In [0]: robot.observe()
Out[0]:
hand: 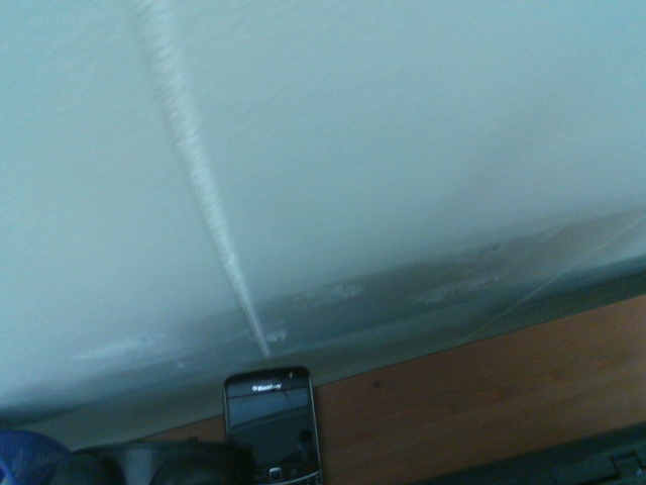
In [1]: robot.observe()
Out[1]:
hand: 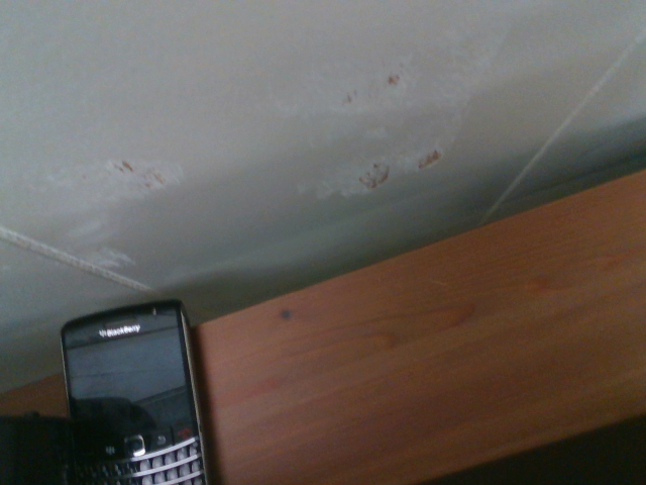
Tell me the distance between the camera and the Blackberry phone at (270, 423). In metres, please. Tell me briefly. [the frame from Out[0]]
Its depth is about 0.386 m.
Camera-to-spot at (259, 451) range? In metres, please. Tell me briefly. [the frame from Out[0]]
It's roughly 0.379 m from the lens.
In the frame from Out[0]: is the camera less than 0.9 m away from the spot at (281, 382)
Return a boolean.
true
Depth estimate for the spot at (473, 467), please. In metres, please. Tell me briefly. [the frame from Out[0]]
0.394 m or so.
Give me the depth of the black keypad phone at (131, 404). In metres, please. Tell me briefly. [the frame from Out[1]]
Its depth is about 0.273 m.
